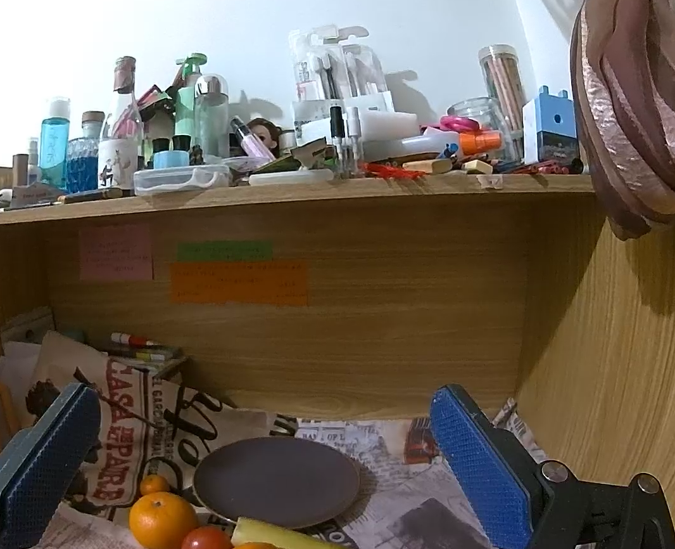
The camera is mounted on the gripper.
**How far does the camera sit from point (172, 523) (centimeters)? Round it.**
28 cm

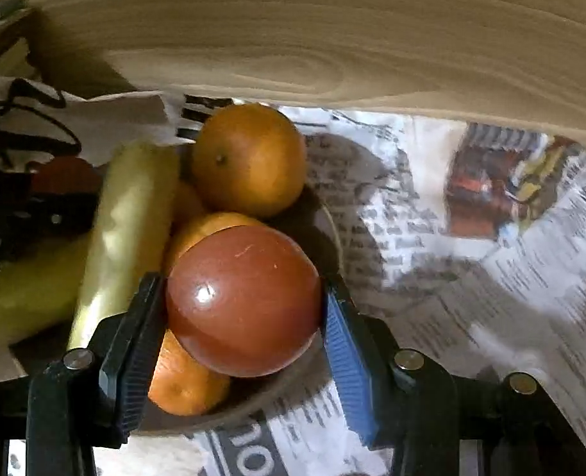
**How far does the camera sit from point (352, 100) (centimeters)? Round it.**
26 cm

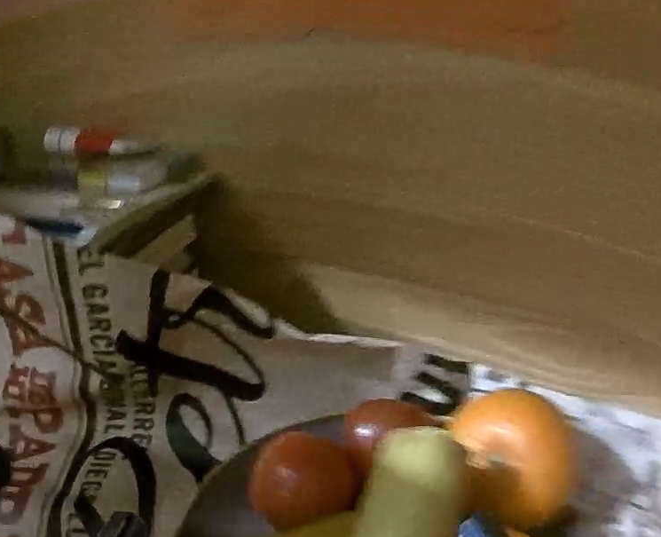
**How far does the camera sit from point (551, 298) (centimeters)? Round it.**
28 cm

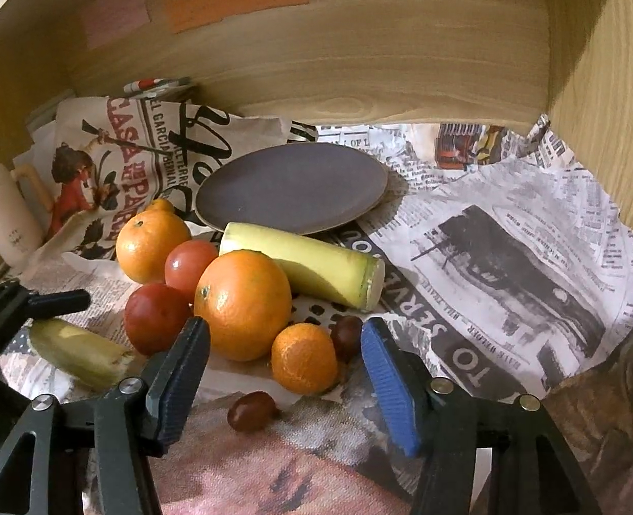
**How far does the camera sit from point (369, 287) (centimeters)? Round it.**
19 cm

